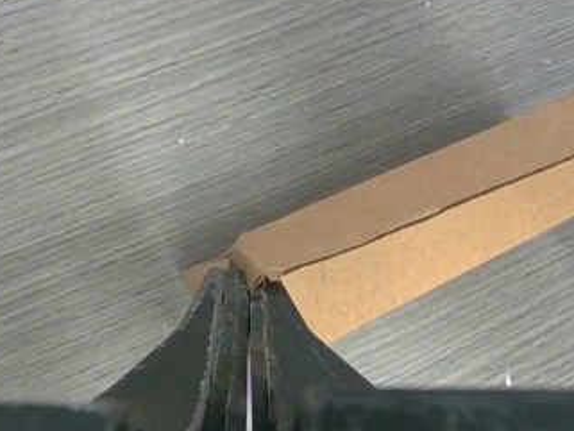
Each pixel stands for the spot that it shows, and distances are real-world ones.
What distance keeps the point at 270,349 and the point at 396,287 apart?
0.255ft

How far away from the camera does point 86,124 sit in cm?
22.6

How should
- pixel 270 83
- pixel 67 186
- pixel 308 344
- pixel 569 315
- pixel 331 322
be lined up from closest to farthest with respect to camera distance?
pixel 308 344 → pixel 331 322 → pixel 67 186 → pixel 270 83 → pixel 569 315

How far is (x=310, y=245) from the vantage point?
0.547 ft

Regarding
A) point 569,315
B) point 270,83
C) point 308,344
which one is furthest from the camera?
point 569,315

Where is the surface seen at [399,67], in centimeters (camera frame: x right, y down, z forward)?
(4.1, -5.4, 25.7)

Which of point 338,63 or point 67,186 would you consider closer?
point 67,186

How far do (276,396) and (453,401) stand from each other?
5.0 centimetres

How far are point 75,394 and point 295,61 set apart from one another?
13.3 cm

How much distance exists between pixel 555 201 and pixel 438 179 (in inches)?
1.18

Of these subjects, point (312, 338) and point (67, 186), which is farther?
point (67, 186)

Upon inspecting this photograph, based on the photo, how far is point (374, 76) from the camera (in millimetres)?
254

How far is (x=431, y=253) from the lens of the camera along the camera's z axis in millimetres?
174

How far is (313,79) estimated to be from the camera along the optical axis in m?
0.248

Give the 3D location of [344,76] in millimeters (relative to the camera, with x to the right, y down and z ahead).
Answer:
(20, -50, 251)

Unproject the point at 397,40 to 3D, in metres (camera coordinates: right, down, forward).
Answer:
(0.040, -0.064, 0.258)

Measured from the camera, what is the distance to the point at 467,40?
26.5 centimetres

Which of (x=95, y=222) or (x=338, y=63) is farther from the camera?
(x=338, y=63)

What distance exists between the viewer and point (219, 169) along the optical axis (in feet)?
0.776

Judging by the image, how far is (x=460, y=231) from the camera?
0.576ft

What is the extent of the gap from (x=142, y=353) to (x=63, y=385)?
0.026 meters

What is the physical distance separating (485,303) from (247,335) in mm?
171

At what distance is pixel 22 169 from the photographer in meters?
0.220
